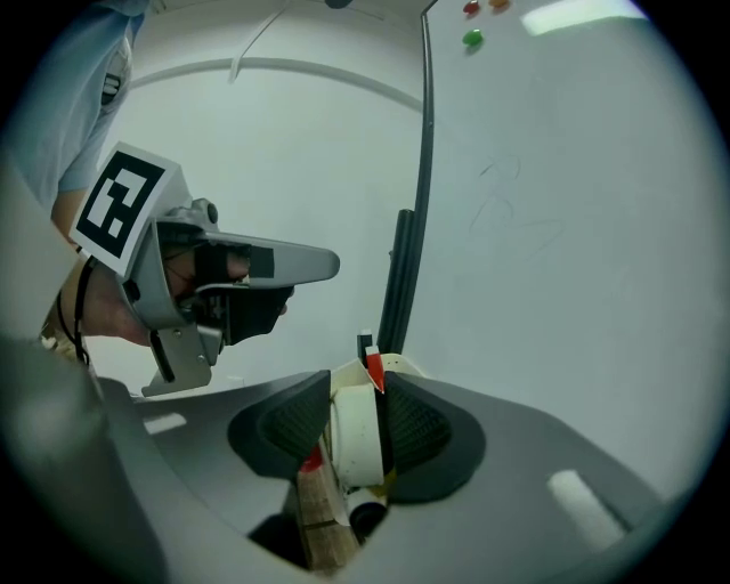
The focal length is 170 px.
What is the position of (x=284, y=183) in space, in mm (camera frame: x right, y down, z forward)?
(-332, -445, 608)

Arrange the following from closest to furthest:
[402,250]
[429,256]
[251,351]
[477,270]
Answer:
[477,270] → [429,256] → [402,250] → [251,351]

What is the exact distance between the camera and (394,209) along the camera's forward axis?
2.552ft

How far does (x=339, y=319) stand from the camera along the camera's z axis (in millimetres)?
789

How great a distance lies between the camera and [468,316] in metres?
0.122

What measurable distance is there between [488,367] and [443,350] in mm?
44

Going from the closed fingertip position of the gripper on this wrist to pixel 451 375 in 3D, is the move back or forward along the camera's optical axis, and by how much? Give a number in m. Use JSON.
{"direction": "forward", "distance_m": 0.023}

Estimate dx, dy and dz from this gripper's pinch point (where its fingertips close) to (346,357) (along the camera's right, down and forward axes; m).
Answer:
(-0.088, 0.285, 0.730)

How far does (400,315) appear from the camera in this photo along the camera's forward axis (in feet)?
0.627

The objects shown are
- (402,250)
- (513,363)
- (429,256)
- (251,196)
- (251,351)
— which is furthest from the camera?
(251,351)

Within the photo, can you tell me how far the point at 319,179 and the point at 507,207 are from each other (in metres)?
0.754

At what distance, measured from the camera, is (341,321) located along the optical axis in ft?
2.604

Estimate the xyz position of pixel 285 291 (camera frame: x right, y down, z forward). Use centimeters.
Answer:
(-6.7, 0.1, 13.8)

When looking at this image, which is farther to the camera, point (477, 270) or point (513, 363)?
point (477, 270)

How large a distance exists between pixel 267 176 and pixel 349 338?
814mm

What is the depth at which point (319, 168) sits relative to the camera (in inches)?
25.17

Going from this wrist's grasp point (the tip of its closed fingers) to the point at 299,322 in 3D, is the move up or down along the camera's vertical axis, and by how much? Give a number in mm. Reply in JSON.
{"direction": "down", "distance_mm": 87}

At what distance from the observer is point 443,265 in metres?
0.147

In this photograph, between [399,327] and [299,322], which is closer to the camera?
[399,327]

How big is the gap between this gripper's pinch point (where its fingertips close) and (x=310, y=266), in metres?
0.081

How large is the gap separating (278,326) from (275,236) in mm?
384

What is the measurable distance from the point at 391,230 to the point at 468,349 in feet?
2.471

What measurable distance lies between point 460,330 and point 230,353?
90.2 cm

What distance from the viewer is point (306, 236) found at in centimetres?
67.9

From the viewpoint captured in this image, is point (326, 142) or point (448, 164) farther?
point (326, 142)

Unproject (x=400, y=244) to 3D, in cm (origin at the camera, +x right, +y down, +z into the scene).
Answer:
(4.0, -5.1, 18.6)

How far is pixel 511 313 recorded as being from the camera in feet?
0.298
